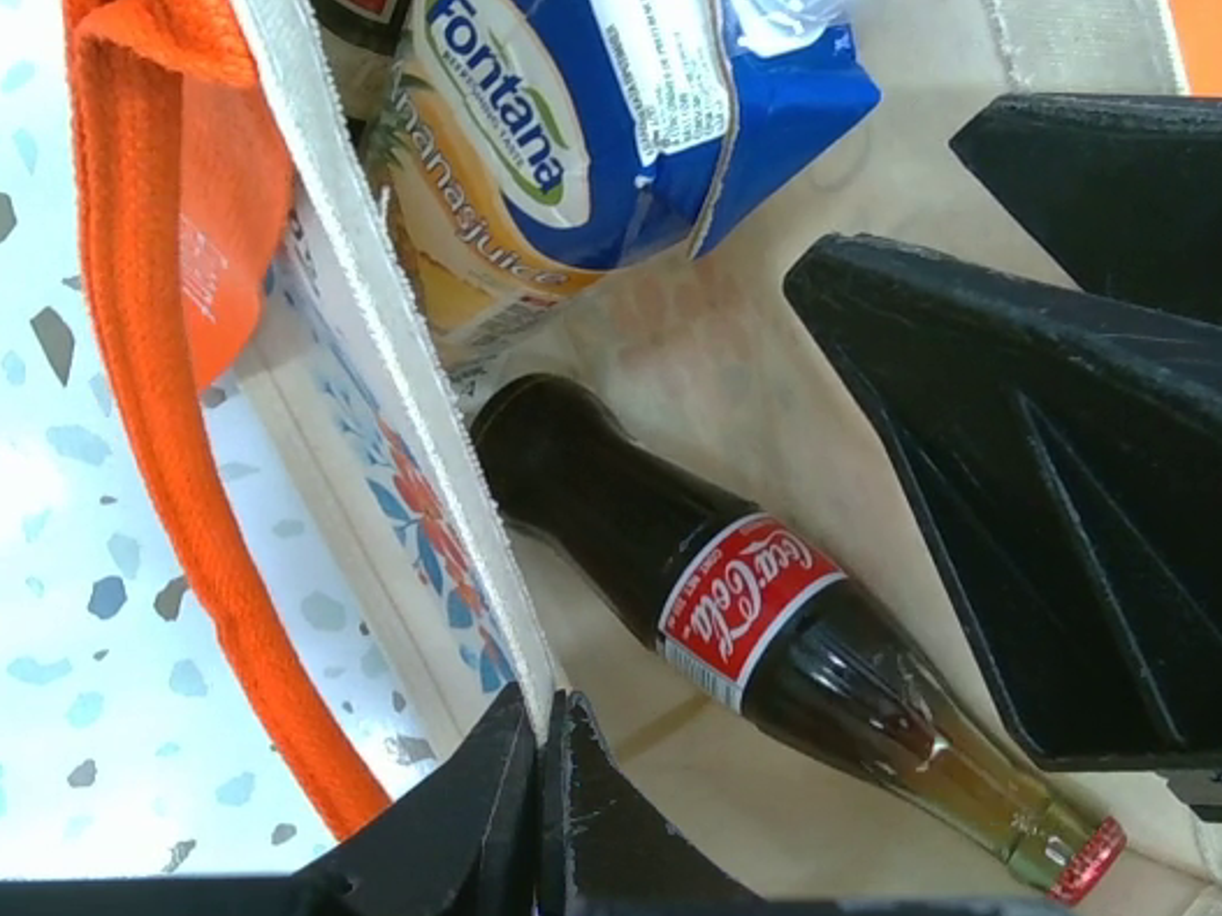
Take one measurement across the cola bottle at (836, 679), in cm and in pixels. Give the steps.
True size ~ 23.9 cm
Endpoints: (488, 404), (1094, 884)
Size in the image = sqrt((1094 - 488)**2 + (884 - 404)**2) = 773 px
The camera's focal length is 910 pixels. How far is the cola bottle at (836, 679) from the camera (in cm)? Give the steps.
Distance from the camera = focal length * true size / size in the image = 910 * 23.9 / 773 = 28.1 cm
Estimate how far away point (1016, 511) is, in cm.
11.9
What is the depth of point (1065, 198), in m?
0.143
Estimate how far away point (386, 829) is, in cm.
8.7
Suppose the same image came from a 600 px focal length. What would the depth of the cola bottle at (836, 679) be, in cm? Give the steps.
Distance from the camera = focal length * true size / size in the image = 600 * 23.9 / 773 = 18.6 cm
